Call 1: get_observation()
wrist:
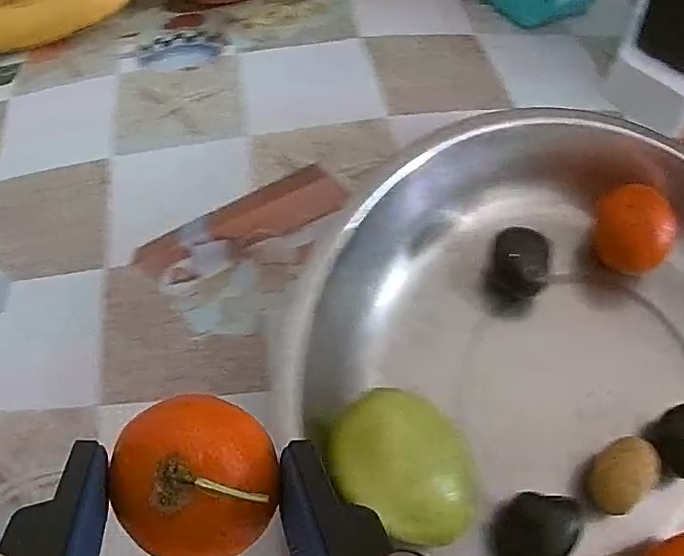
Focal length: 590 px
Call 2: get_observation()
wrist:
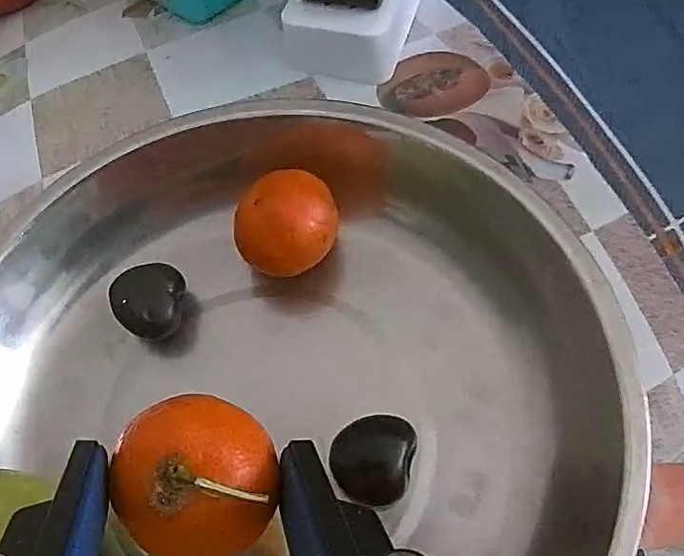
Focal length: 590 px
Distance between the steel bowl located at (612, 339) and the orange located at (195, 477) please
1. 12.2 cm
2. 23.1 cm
1
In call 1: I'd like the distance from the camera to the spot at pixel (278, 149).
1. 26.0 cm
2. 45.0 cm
1
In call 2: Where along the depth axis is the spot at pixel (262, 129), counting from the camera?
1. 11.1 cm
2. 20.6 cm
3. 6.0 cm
2
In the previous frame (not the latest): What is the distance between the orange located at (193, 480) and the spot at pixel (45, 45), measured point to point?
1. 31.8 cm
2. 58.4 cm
1
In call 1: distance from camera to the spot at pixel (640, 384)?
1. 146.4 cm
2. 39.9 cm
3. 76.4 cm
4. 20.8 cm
4
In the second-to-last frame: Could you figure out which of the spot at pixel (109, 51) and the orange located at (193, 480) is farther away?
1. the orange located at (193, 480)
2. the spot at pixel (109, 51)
2
